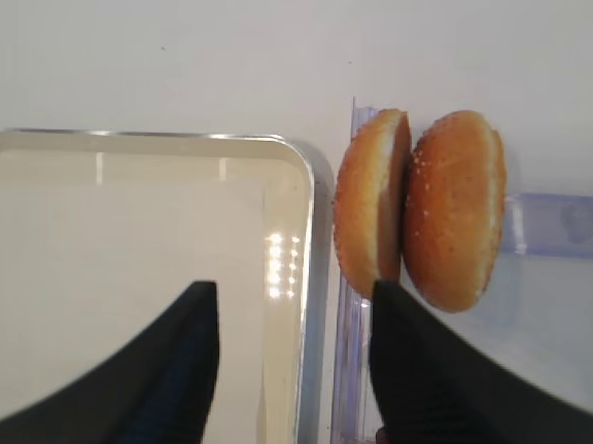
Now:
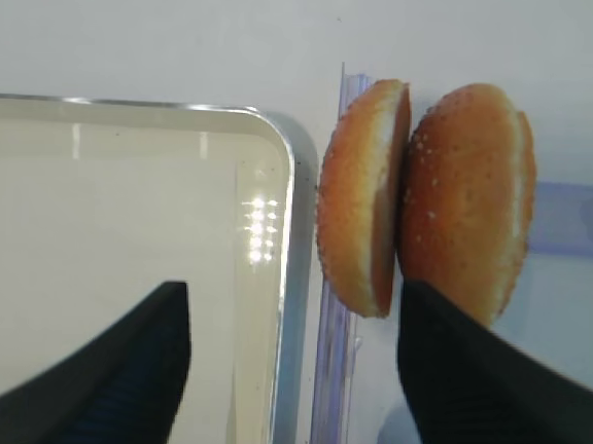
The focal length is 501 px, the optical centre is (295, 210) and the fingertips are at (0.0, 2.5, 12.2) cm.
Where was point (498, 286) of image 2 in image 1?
[480, 267]
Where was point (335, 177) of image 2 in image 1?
[347, 184]
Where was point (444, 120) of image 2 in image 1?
[434, 139]
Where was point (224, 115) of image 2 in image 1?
[253, 143]
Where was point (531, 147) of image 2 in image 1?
[502, 157]
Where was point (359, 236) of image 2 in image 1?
[367, 229]
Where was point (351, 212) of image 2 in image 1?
[360, 209]
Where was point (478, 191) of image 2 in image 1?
[461, 192]
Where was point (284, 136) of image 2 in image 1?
[305, 158]
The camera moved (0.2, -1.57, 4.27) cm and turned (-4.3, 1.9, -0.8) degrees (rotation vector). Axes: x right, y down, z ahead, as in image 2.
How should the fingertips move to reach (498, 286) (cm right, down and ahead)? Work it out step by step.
Match in image 1: (480, 267)
Lens distortion: small
Without the rotation = (480, 267) rotated by (4.3, -1.9, 0.8) degrees = (460, 231)
Shift in y = 231 - 286 = -55 px
Pixels from centre = 231 - 210 = 21 px
Depth = (focal length · move down - pixels from centre · move ahead) / shift = (501 · (-1.57) - 21 · 4.27) / (-55) = (-786.57 - 89.67) / (-55) = -876.24 / (-55) = 15.9 cm
Right of the camera = (x - centre x) · depth / focal length = (498 - 295) · 15.9 / 501 = 6.4 cm
Down from the camera = (y - centre y) · depth / focal length = (286 - 210) · 15.9 / 501 = 2.4 cm
From the fingertips = (right, down, depth) - fingertips = (6.4, 2.4, 15.9) - (0.0, 2.5, 12.2) = (6.4, -0.1, 3.7) cm
If I closed now, would that point be between the fingertips? no
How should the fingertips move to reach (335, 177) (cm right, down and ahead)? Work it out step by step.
Match in image 1: (347, 184)
Lens distortion: small
Without the rotation = (347, 184) rotated by (4.3, -1.9, 0.8) degrees = (331, 147)
Shift in y = 147 - 177 = -30 px
Pixels from centre = 147 - 210 = -63 px
Depth = (focal length · move down - pixels from centre · move ahead) / shift = (501 · (-1.57) - (-63) · 4.27) / (-30) = (-786.57 - (-269.01)) / (-30) = -517.56 / (-30) = 17.3 cm
Right of the camera = (x - centre x) · depth / focal length = (335 - 295) · 17.3 / 501 = 1.4 cm
Down from the camera = (y - centre y) · depth / focal length = (177 - 210) · 17.3 / 501 = -1.1 cm
From the fingertips = (right, down, depth) - fingertips = (1.4, -1.1, 17.3) - (0.0, 2.5, 12.2) = (1.4, -3.6, 5.1) cm
If I closed now, would that point be between the fingertips? no
